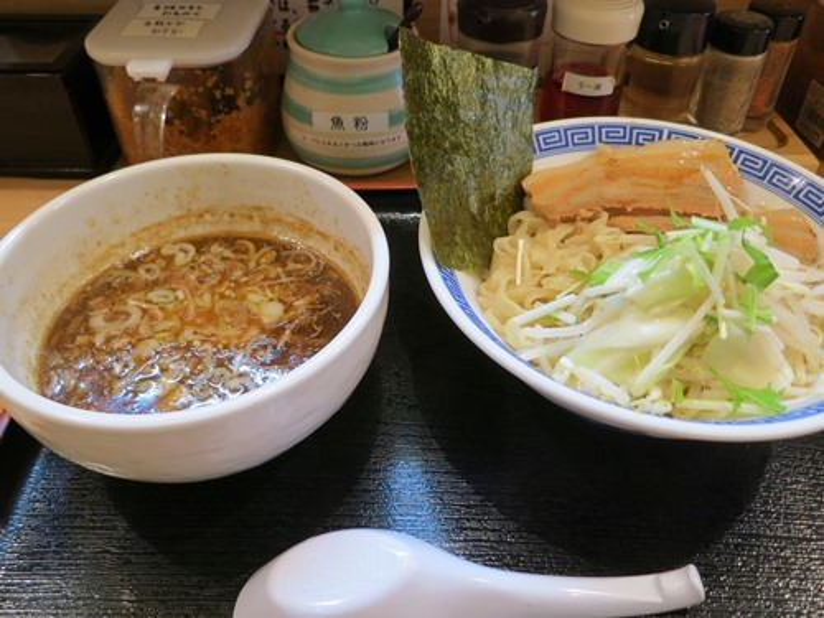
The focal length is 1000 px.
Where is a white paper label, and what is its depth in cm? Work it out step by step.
Position in the image: (163, 28)
Opposite edges: (124, 28), (201, 27)
Size in pixels = √((201 − 124)² + (28 − 27)²) = 77 px
Real size ≈ 4.4 cm
Distance from the camera = focal length × real size / size in pixels = 1000 × 4.4 / 77 = 57.1 cm
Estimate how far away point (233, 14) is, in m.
0.588
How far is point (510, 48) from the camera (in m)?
0.577
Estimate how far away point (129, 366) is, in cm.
44.8
